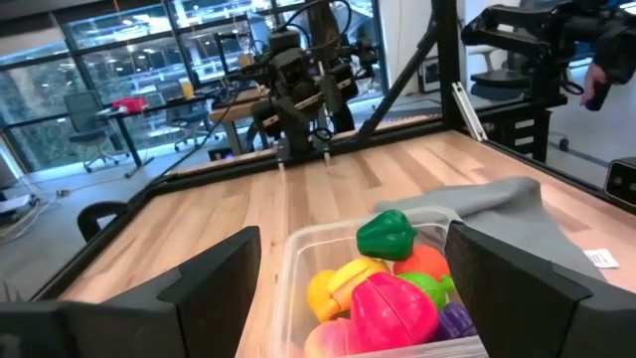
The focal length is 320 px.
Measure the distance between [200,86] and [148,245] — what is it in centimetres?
420.7

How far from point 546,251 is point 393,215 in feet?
0.543

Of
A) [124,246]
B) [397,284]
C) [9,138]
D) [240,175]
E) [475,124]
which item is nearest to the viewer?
[397,284]

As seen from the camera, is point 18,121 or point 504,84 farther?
point 18,121

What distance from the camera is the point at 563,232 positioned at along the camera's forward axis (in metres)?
0.355

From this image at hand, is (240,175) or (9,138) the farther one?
(9,138)

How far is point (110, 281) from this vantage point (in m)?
0.448

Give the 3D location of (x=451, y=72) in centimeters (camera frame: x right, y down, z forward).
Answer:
(30.4, -25.7, 74.6)

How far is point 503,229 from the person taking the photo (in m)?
0.349

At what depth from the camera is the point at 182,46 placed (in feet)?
13.658

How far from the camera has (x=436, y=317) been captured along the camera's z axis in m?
0.213

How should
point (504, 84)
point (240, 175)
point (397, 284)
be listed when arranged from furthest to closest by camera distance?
point (504, 84), point (240, 175), point (397, 284)

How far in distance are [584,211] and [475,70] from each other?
3.160 m

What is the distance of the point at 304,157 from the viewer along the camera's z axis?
751 mm

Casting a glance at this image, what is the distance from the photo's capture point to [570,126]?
2.162 m

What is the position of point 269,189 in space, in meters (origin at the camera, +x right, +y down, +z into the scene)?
(-0.103, 0.014, 0.651)

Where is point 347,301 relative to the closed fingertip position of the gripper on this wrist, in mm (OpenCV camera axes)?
(11, 76, 147)

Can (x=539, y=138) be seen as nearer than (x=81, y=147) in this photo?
Yes

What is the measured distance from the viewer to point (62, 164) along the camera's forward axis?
4440mm

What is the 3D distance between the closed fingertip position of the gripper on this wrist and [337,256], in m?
0.238

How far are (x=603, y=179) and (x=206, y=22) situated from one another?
15.140ft

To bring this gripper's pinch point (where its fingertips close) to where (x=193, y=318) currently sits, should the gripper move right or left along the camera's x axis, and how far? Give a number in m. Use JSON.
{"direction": "left", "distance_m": 0.036}

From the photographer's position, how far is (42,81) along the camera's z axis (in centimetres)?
413.5

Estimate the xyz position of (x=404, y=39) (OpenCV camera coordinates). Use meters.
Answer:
(1.170, -1.998, 4.470)

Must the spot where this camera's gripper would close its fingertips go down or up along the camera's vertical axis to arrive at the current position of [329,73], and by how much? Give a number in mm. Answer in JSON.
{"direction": "up", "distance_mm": 207}

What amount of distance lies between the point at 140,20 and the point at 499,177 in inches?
190.96

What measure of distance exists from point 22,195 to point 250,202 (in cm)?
469.3
